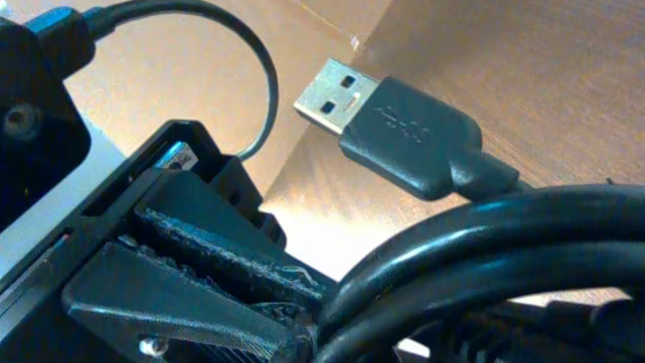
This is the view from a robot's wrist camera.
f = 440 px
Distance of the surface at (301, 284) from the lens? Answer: 11.2 centimetres
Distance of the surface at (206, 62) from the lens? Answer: 78.0 centimetres
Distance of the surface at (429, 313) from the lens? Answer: 6.9 centimetres
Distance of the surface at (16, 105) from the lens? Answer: 11.0 centimetres
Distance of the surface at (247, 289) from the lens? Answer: 12.2 centimetres
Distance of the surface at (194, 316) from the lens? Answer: 10.8 centimetres
